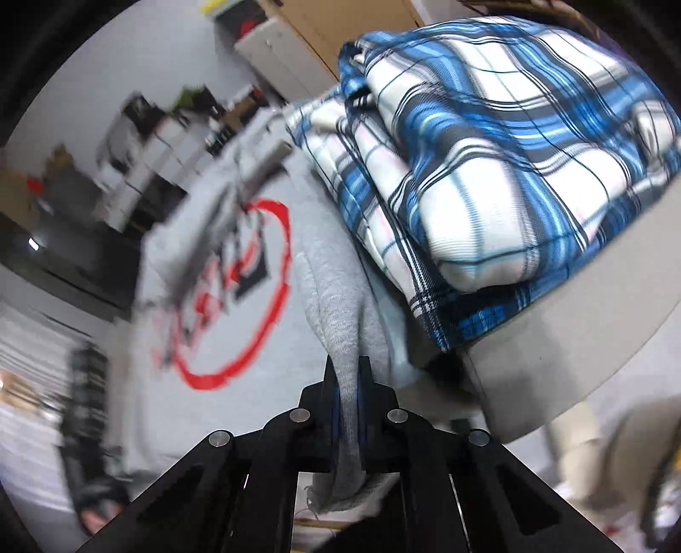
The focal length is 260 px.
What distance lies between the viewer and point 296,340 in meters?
0.208

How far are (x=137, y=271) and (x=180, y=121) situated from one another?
3.980 ft

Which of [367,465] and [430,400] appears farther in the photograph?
[430,400]

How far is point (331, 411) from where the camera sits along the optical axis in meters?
0.081

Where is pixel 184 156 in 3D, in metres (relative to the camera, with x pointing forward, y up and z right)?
(1.178, 0.818, -0.980)

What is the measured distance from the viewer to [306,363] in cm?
19.5

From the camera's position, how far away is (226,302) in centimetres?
28.5

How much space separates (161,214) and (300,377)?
2.300 m

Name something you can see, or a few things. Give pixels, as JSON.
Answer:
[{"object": "sweatshirt", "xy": [337, 306]}, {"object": "grey table", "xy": [565, 340]}]

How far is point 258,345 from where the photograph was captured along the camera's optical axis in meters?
0.230

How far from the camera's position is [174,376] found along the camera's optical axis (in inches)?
12.05

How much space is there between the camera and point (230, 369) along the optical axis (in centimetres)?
24.1

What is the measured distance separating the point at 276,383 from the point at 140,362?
1.444 ft

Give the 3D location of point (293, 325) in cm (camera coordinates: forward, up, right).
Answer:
(21.6, -2.6, -4.8)

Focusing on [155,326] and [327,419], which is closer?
[327,419]

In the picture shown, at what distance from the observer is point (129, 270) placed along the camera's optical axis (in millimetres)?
1563

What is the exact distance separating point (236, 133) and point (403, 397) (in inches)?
54.34

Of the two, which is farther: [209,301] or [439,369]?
[209,301]
